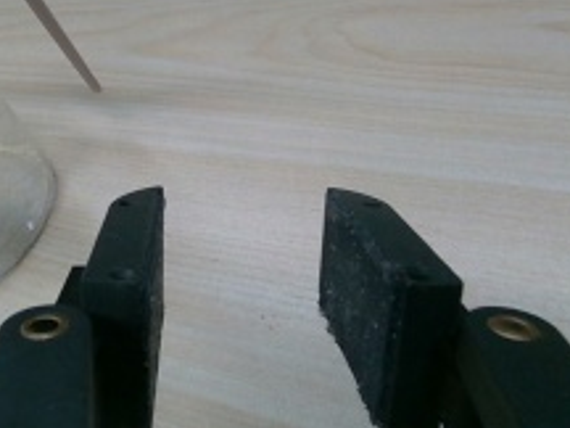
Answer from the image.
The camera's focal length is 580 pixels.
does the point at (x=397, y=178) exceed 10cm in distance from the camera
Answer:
Yes
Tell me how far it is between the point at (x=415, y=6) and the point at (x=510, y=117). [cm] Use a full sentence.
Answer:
The direct distance between the point at (x=415, y=6) and the point at (x=510, y=117) works out to 6.6cm.
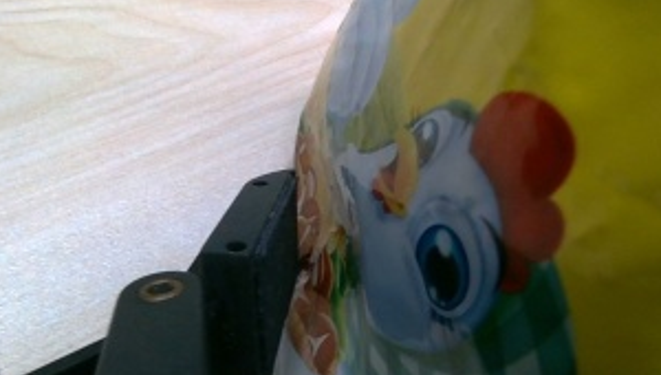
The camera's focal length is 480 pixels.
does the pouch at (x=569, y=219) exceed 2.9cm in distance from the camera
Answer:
Yes
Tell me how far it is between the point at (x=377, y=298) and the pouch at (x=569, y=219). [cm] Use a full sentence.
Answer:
The direct distance between the point at (x=377, y=298) and the pouch at (x=569, y=219) works out to 3.7cm.
